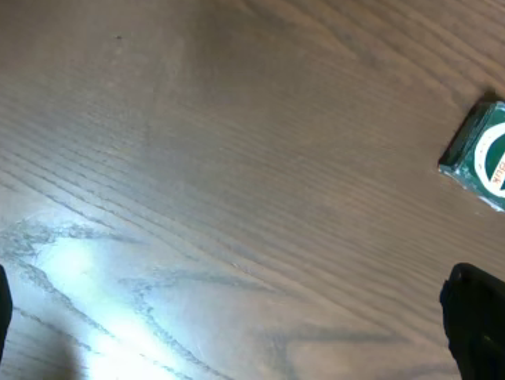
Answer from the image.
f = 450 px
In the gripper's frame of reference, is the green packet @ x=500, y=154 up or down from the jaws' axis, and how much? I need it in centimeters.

Down by 8.5 centimetres.

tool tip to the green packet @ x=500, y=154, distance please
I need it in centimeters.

Approx. 30.9 centimetres.

